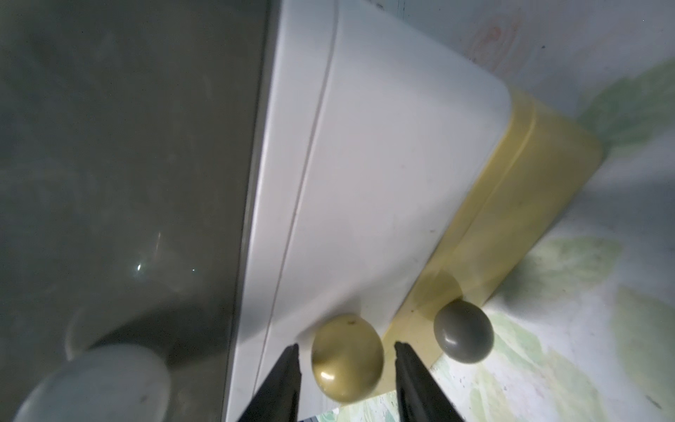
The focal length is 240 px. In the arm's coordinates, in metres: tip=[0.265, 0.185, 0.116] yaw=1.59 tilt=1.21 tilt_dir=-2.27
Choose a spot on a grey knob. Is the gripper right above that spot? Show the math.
Grey knob: pixel (462, 327)
Spot straight below the gripper: (446, 337)
Gap right in the image ≈ 0.007 m
Gap up in the image ≈ 0.005 m
Image right, in the arm's axes = (cos(yaw), sin(yaw)) = (cos(1.59), sin(1.59)) = (-0.019, 1.000)
Image up, in the arm's axes = (-sin(yaw), cos(yaw)) = (-1.000, -0.019)
Move = gap right × image right + gap up × image up = 0.007 × (-0.019, 1.000) + 0.005 × (-1.000, -0.019) = (-0.005, 0.007) m
Target = tip + move = (0.265, 0.185) + (-0.005, 0.007) = (0.260, 0.192) m
Distance to move = √((-0.005)² + 0.007²) = 0.009 m
Lined up (within 0.02 m)? 0.009 < 0.02, so yes
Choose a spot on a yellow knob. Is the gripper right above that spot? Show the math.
Yellow knob: pixel (348, 352)
Spot straight below the gripper: (446, 337)
Gap right in the image ≈ 0.013 m, after correcting for the viewing angle (in raw pixels, the point is left of the landing spot)
Gap up in the image ≈ 0.004 m
Image right, in the arm's axes = (cos(yaw), sin(yaw)) = (cos(1.59), sin(1.59)) = (-0.019, 1.000)
Image up, in the arm's axes = (-sin(yaw), cos(yaw)) = (-1.000, -0.019)
Move = gap right × image right + gap up × image up = 0.013 × (-0.019, 1.000) + 0.004 × (-1.000, -0.019) = (-0.004, 0.013) m
Target = tip + move = (0.265, 0.185) + (-0.004, 0.013) = (0.261, 0.198) m
Distance to move = √((-0.004)² + 0.013²) = 0.014 m
Lined up (within 0.02 m)? 0.014 < 0.02, so yes
